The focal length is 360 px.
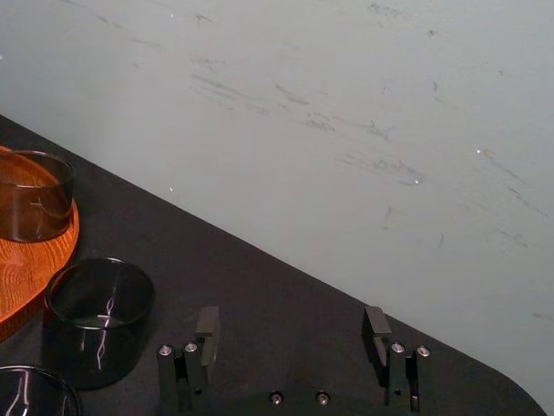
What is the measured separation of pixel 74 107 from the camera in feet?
1.527

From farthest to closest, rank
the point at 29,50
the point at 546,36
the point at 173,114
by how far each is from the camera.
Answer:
the point at 29,50, the point at 173,114, the point at 546,36

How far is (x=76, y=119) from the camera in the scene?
47.0cm

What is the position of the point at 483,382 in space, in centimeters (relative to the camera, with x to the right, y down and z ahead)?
(21.6, 18.3, 36.9)

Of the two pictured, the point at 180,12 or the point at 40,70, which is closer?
the point at 180,12

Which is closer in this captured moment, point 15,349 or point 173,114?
point 15,349

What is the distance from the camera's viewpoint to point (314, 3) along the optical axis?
1.130ft

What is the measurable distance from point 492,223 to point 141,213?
38.0 cm

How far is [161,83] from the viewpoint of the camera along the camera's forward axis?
0.418m

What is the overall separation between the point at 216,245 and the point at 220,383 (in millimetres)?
173

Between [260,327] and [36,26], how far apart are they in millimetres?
452

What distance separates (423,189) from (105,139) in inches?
15.51

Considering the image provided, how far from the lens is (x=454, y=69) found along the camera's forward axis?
32.8 cm

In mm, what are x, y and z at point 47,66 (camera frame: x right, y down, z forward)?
(-293, -181, 457)

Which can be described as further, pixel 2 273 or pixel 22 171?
pixel 22 171

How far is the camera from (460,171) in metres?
0.355

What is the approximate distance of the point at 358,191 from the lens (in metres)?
0.391

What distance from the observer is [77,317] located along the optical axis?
26.8 cm

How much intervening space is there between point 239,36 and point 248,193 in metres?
0.172

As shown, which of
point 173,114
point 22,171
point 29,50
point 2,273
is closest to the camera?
point 2,273

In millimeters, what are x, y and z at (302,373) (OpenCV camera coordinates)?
(22, 139, 299)

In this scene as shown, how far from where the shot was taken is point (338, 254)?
42.1 centimetres

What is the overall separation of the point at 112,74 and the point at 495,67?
0.413 metres
